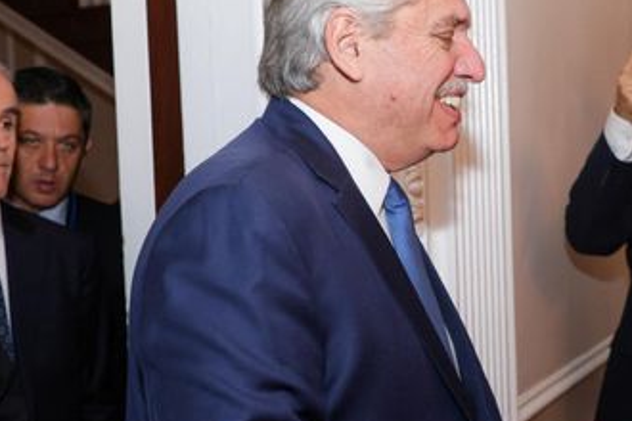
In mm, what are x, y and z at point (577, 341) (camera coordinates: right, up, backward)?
(746, -374, -2857)

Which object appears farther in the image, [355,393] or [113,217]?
[113,217]

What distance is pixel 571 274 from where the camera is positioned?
2860mm

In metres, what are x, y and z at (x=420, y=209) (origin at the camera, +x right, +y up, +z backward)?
(0.20, 0.00, -1.96)

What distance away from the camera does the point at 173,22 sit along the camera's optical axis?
6.64 ft

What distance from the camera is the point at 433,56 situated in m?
1.36

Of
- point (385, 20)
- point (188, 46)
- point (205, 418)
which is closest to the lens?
point (205, 418)

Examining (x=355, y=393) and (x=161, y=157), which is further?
(x=161, y=157)

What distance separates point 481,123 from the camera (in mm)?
2167

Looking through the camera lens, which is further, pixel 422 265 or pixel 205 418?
pixel 422 265

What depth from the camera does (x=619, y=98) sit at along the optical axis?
7.96ft

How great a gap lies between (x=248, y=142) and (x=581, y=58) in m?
1.80

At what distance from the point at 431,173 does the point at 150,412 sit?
1.00m

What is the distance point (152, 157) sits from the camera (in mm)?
2057

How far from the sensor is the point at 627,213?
8.28ft

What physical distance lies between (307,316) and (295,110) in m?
0.33

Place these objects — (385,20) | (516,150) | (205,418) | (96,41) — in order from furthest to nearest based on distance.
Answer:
(96,41), (516,150), (385,20), (205,418)

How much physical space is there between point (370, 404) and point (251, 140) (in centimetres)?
36

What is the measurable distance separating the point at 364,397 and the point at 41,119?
2.18m

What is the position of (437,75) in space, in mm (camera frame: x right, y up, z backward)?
(163, 179, -1366)

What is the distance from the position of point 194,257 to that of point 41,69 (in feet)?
7.71

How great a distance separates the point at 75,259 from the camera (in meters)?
2.51

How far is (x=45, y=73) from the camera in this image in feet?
10.7
